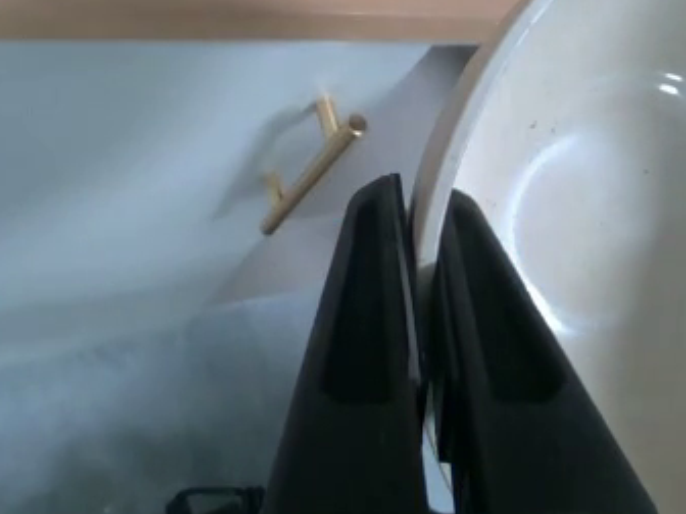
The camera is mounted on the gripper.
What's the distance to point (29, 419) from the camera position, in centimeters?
85.8 centimeters from the camera.
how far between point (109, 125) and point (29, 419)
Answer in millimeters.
It comes to 685 millimeters.
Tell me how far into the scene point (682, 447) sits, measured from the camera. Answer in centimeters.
Its depth is about 16.4 centimeters.
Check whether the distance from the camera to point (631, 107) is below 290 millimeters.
yep
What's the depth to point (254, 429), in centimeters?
Depth: 98.0 centimeters.
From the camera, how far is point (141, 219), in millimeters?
Estimated at 432 millimeters.
